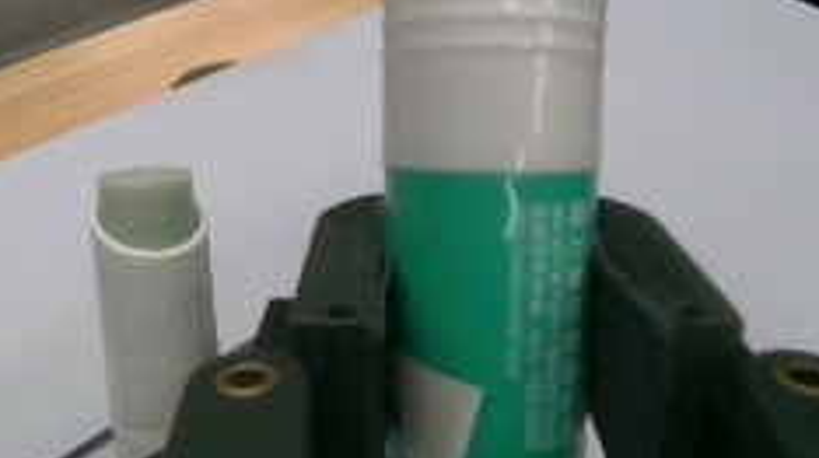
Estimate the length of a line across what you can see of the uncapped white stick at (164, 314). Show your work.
Actual size ~ 1.2 cm
Endpoints: (102, 320), (213, 310)
Apparent size = sqrt((213 - 102)**2 + (320 - 310)**2) = 111 px
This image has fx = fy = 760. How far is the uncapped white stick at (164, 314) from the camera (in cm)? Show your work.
Depth = focal length * actual size / apparent size = 760 * 1.2 / 111 = 8.2 cm
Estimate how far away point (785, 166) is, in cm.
29.2
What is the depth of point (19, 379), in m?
0.217
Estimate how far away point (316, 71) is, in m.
0.333
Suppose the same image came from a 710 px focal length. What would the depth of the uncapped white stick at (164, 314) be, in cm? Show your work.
Depth = focal length * actual size / apparent size = 710 * 1.2 / 111 = 7.7 cm
